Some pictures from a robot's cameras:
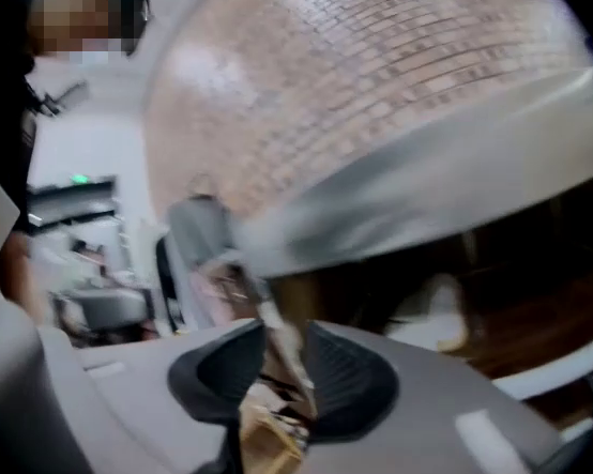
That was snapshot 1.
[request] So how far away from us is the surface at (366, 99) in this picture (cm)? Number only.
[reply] 47.6
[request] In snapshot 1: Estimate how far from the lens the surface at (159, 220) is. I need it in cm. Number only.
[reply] 201.1
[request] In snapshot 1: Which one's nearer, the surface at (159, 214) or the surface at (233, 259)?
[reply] surface at (233, 259)
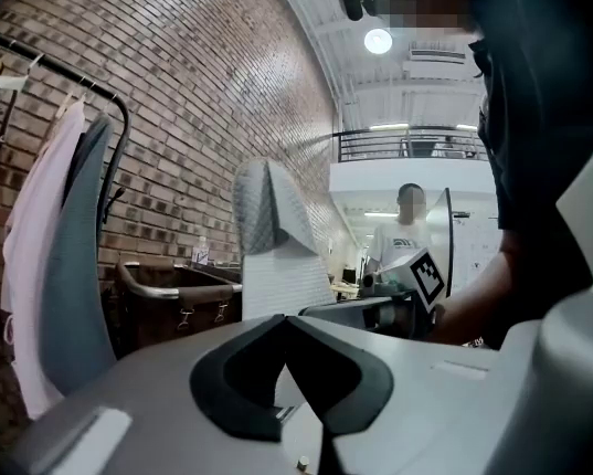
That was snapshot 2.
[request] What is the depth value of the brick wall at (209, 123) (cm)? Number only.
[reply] 76.5
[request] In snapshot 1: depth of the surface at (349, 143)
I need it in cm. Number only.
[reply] 54.6
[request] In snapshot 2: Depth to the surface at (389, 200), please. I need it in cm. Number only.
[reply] 326.0
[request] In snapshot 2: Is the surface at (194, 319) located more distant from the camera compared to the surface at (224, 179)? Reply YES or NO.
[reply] NO
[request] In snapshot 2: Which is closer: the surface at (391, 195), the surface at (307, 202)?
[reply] surface at (307, 202)
